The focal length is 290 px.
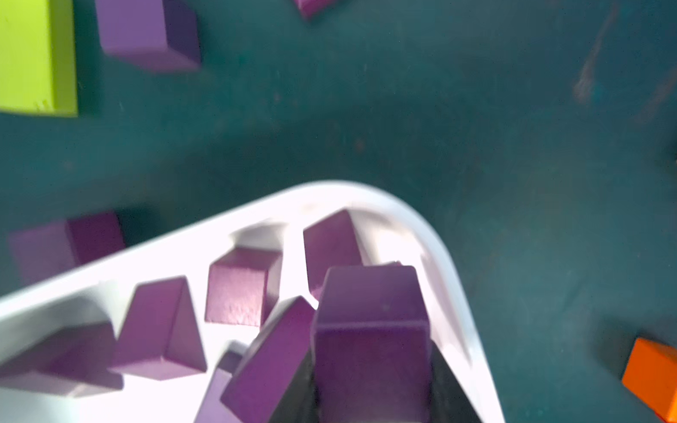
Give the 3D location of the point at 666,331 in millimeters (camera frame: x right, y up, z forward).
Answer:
(209, -72, 167)

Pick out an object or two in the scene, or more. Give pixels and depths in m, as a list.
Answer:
- purple brick (371,336): 0.073 m

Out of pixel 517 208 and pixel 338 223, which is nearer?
pixel 338 223

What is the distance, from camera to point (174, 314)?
165mm

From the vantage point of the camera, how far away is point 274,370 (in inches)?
5.48

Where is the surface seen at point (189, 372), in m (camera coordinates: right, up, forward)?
(-0.082, -0.084, 0.174)

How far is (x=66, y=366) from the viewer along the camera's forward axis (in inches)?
6.23

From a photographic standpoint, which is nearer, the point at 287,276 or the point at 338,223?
the point at 338,223

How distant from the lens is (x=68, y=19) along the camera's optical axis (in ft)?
0.536

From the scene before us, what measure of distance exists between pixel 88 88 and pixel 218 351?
6.14 inches

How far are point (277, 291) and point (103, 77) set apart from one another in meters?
0.146

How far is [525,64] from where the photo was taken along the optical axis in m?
0.154

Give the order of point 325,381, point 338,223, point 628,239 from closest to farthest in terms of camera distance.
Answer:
1. point 325,381
2. point 338,223
3. point 628,239

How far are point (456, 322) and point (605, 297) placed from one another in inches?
5.08

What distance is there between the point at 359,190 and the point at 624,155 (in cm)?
17.4

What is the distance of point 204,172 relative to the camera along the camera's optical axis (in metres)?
0.172

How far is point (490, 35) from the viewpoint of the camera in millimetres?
154

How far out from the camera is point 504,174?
0.162 m
